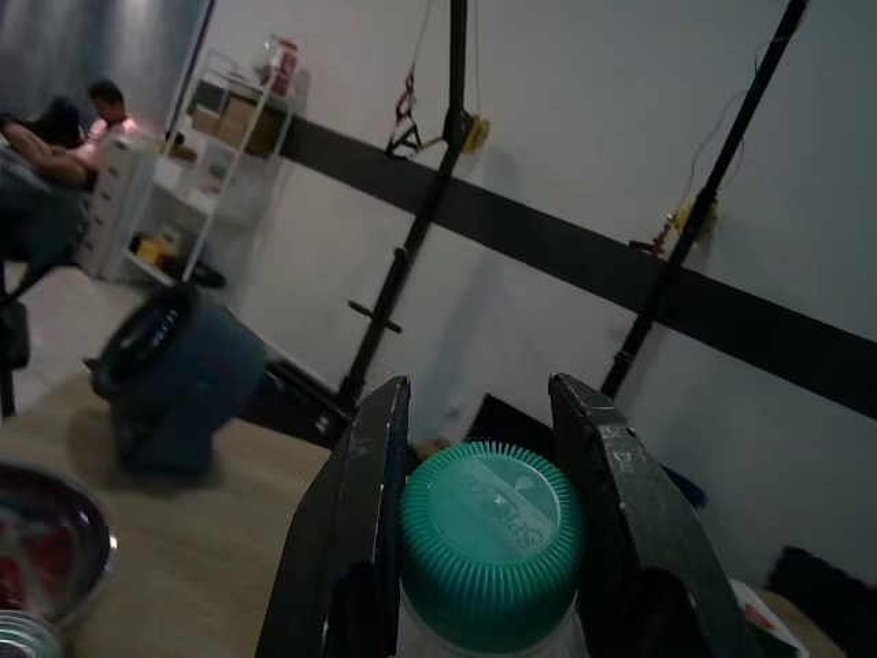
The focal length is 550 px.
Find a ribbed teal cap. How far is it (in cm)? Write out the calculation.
Pixel: (491, 514)
Edges: (403, 547), (583, 547)
Size in pixels = 583 − 403 = 180 px
Real size ≈ 2.5 cm
Depth = focal length × real size ÷ size in pixels = 550 × 2.5 ÷ 180 = 7.6 cm
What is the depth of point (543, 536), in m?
0.075
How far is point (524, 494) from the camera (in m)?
0.081
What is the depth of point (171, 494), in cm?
52.3
